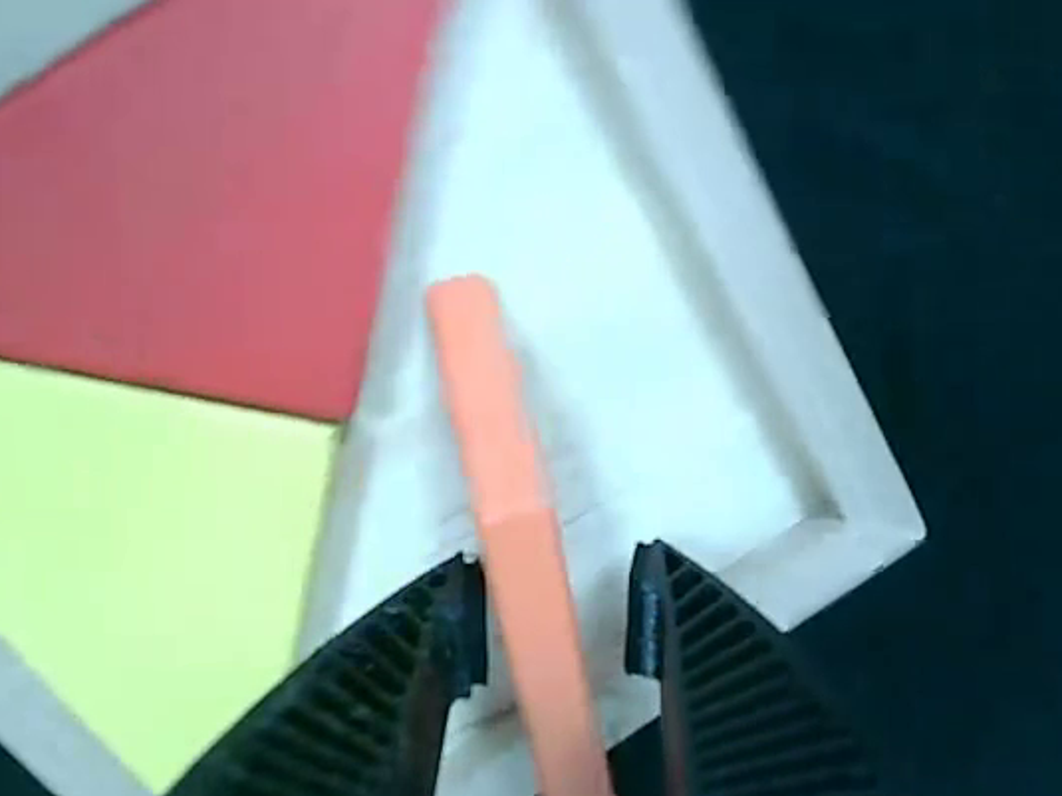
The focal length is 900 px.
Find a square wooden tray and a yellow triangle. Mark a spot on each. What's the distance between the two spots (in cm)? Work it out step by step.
Square wooden tray: at (755, 298), depth ≈ 12.8 cm
Yellow triangle: at (112, 558), depth ≈ 11.9 cm
Difference in the image plane ≈ 9.4 cm
Depth difference = 12.8 - 11.9 = 0.9 cm
Straight-line distance = sqrt(difference in the image plane^2 + depth difference^2) = sqrt(9.4^2 + 0.9^2) = 9.4 cm
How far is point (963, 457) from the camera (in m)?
0.145
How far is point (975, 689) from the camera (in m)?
0.158
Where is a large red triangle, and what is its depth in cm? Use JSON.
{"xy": [191, 161], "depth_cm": 10.8}
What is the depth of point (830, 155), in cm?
12.7
